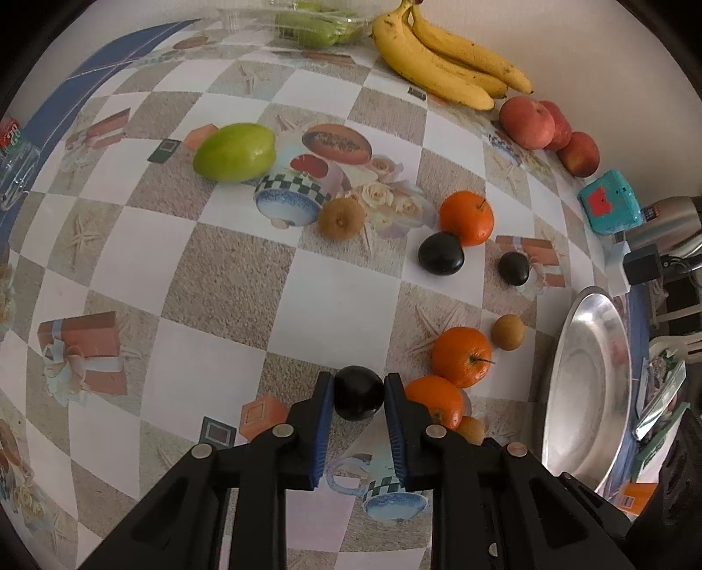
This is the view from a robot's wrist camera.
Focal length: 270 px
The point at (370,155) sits 18.0 cm from the camera.
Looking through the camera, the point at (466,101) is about 21.6 cm away.
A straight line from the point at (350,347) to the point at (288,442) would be 8.2 cm long.
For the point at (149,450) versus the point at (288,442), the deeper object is the point at (149,450).
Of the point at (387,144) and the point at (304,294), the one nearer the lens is the point at (304,294).
